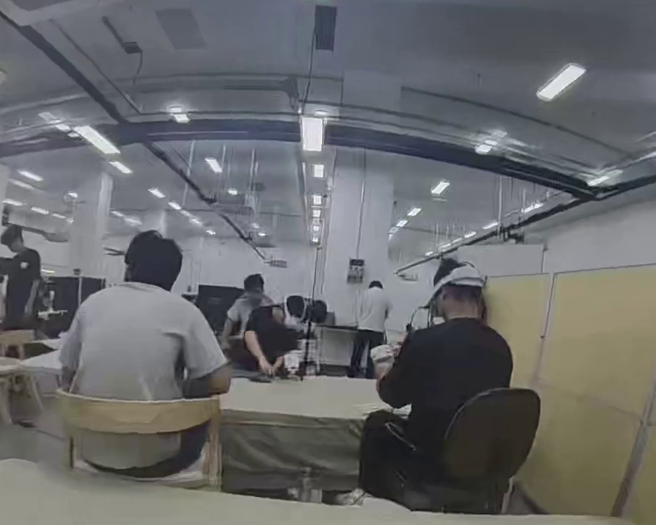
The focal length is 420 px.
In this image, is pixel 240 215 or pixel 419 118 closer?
pixel 419 118

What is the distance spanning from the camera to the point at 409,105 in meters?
7.354

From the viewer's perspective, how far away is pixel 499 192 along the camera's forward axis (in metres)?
8.177

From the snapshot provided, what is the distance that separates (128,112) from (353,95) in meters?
3.770

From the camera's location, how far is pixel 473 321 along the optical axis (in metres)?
1.551

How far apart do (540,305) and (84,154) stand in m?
8.104

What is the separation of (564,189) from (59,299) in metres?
8.366

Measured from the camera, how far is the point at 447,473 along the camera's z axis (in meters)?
1.302

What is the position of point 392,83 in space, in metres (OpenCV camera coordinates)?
(1.090, -3.188, 6.988)

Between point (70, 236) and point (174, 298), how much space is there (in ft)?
24.717

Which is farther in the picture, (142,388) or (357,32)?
(357,32)

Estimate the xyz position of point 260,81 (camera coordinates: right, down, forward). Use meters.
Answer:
(-1.032, -2.933, 6.335)

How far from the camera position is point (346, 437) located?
1.861m

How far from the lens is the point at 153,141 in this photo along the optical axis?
645.0cm

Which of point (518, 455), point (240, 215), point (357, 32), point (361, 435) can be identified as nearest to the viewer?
point (518, 455)

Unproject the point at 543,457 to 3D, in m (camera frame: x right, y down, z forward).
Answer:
(1.223, 1.014, 1.938)

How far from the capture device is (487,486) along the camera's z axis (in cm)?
129.8

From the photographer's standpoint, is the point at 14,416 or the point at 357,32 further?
the point at 357,32

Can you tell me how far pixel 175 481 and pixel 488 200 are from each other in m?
8.410

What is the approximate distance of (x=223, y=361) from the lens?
130.9cm

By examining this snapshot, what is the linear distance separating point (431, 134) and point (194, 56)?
4221mm

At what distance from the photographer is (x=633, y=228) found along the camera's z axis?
658.3cm

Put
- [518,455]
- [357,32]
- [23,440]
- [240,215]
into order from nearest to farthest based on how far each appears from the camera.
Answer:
[518,455] < [23,440] < [357,32] < [240,215]
